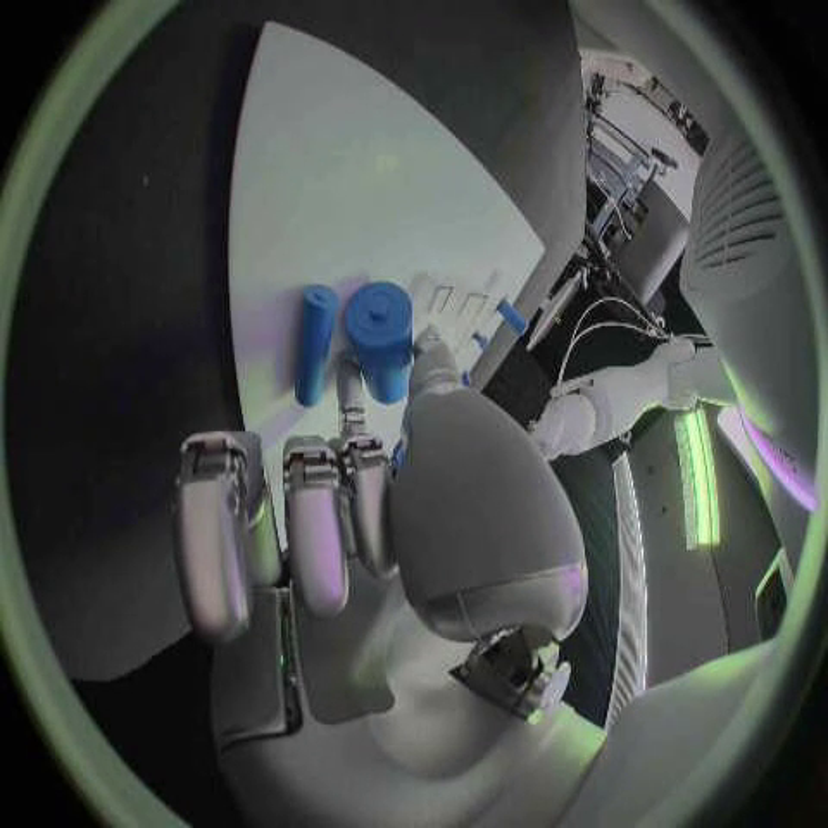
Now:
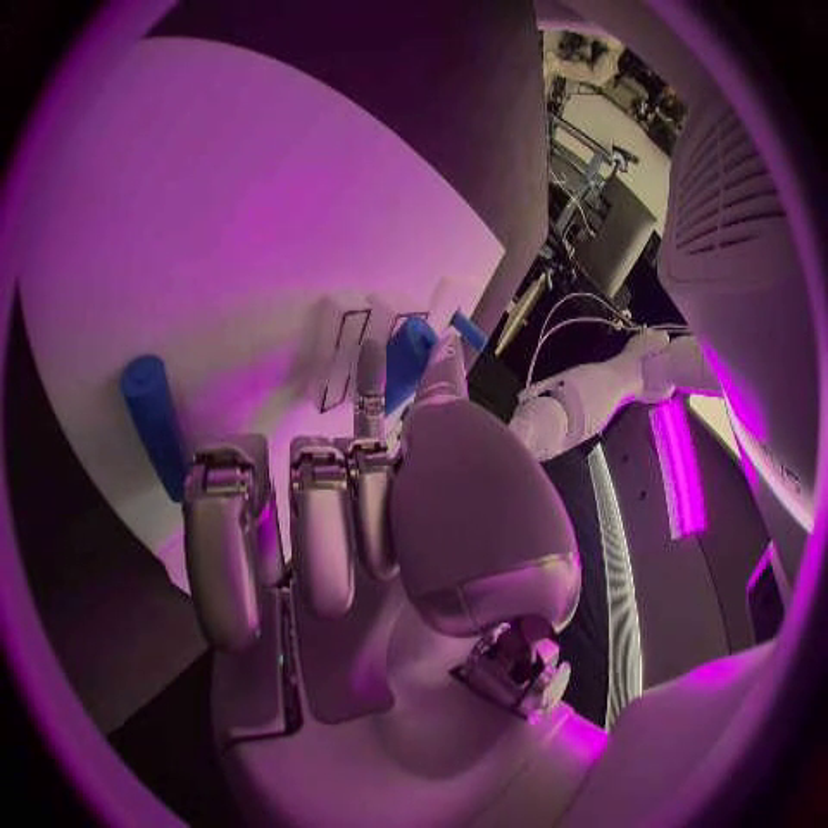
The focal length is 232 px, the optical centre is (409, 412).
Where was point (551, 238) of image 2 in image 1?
[587, 239]
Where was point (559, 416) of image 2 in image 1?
[589, 414]
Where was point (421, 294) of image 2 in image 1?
[476, 281]
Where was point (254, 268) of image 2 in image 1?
[374, 242]
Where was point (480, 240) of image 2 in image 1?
[523, 239]
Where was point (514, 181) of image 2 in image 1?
[556, 188]
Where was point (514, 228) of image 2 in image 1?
[554, 229]
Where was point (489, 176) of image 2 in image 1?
[535, 185]
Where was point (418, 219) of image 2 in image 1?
[481, 220]
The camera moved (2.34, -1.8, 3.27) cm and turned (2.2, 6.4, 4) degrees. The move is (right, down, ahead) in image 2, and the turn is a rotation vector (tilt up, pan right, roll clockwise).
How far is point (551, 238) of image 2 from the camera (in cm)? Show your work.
Same point in image 1: (587, 239)
Lens distortion: too large to triangulate
Estimated depth ~ 64.8 cm
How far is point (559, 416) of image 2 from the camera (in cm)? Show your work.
Same point in image 1: (589, 414)
Lens distortion: too large to triangulate
Estimated depth ~ 35.2 cm
